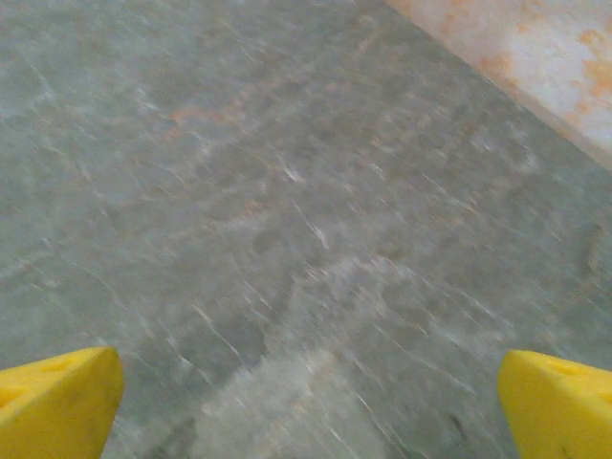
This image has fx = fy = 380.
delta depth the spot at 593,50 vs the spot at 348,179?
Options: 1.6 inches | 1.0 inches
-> 1.6 inches
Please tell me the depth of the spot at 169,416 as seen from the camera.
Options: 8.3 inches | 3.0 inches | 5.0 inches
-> 5.0 inches
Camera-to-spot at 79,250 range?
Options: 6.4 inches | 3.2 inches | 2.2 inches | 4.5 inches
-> 6.4 inches
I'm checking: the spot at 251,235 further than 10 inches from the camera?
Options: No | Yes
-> No
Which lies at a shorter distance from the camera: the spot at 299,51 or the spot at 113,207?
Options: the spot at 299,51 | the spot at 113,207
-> the spot at 113,207
